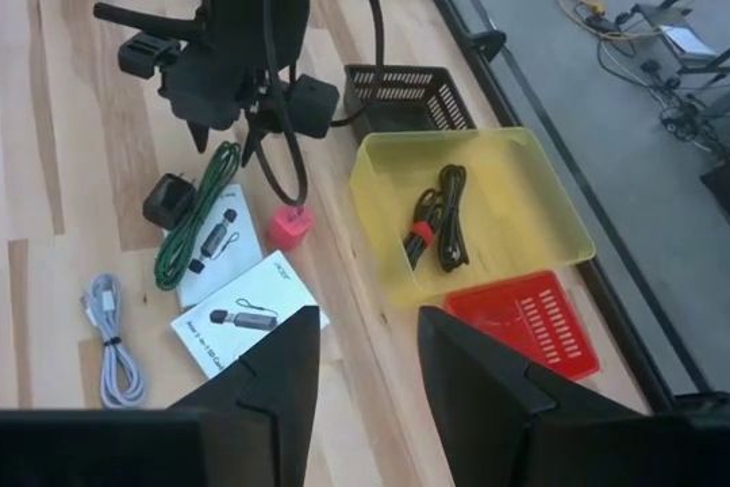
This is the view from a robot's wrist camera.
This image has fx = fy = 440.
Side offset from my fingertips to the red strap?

Right 0.092 m.

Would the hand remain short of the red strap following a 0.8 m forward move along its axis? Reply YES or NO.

NO.

